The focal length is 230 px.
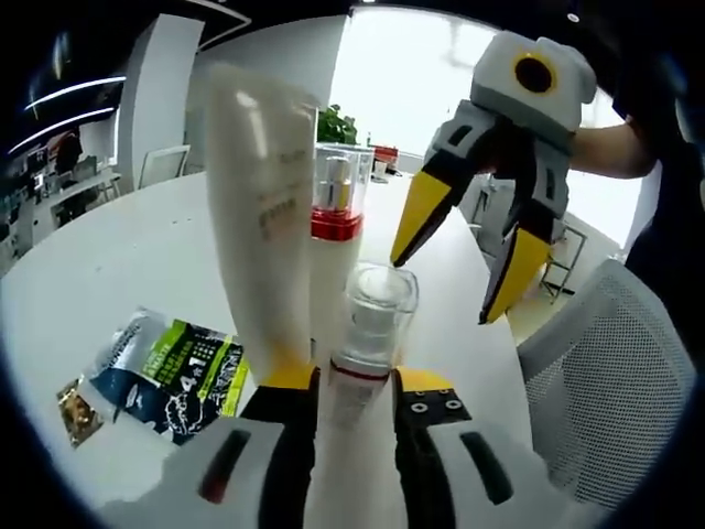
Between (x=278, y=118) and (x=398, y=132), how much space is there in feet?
7.97

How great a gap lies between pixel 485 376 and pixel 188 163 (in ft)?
12.96

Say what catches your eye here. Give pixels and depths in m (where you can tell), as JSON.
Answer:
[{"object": "small bottle", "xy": [368, 320]}, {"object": "white bottle", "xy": [335, 215], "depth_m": 0.118}, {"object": "white table", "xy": [99, 276]}, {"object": "small gold packet", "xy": [75, 403]}, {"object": "tall white tube", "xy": [262, 209], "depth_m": 0.064}]

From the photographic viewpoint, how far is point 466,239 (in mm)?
521

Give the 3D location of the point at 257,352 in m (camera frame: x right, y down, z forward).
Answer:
(-0.045, 0.040, 0.092)

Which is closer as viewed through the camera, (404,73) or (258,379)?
(258,379)

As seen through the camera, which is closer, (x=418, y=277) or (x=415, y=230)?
(x=415, y=230)

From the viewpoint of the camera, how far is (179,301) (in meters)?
0.20

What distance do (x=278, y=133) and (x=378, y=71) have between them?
2.62m

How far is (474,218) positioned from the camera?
6.971 ft

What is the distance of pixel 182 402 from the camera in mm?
113

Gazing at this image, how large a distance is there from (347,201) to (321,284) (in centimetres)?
4.7

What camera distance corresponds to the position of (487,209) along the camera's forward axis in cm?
140.5

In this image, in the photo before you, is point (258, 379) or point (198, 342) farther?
point (198, 342)

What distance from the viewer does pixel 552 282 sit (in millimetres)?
2126

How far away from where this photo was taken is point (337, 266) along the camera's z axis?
124mm

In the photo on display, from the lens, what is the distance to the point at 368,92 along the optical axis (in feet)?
6.32

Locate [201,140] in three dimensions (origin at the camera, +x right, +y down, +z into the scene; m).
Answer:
(-2.225, -1.755, 2.411)
